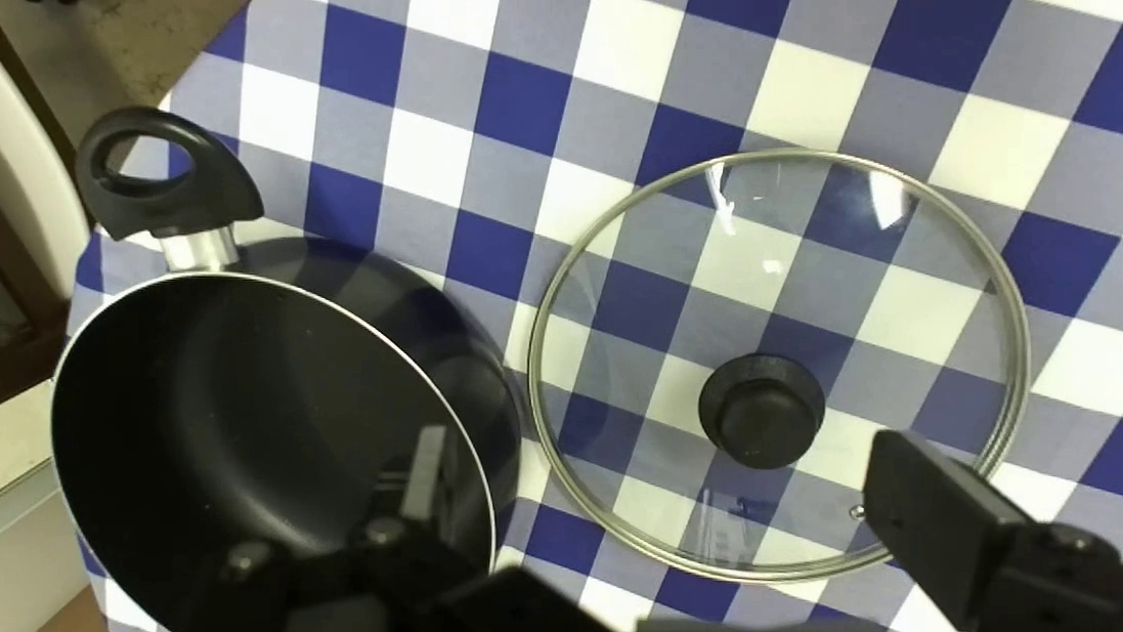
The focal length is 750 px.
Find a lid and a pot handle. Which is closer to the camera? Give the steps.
Lid: at (782, 310), depth ≈ 38.6 cm
Pot handle: at (185, 206), depth ≈ 33.8 cm
Compare the depths: 33.8 < 38.6
Closer to the camera: pot handle
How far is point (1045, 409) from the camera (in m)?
0.375
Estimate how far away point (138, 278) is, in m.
0.470
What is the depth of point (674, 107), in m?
0.363
